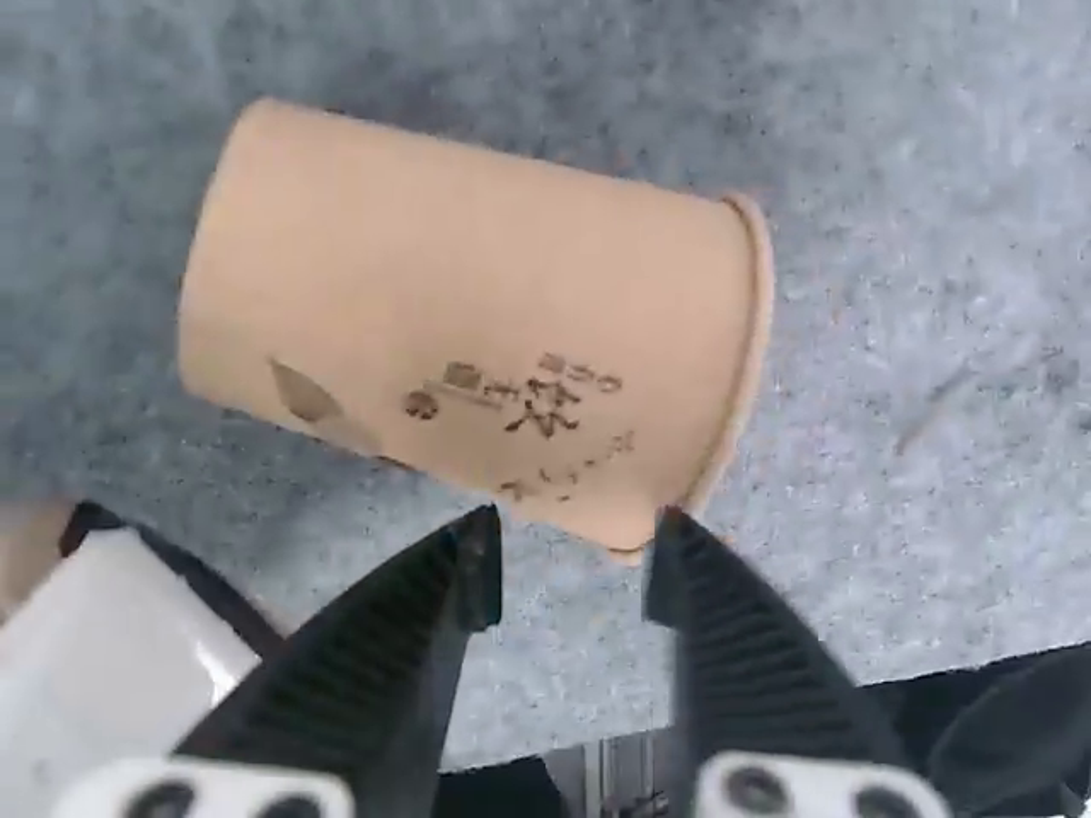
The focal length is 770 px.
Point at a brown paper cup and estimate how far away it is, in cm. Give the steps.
Location: (529, 331)
Endpoints: (186, 273), (754, 389)
Size in pixels = √((754 - 186)² + (389 - 273)²) = 580 px
Real size ≈ 9.1 cm
Distance from the camera = focal length · real size / size in pixels = 770 · 9.1 / 580 = 12.1 cm
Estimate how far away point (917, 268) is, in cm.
20.6
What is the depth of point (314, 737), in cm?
8.2
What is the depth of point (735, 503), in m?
0.21
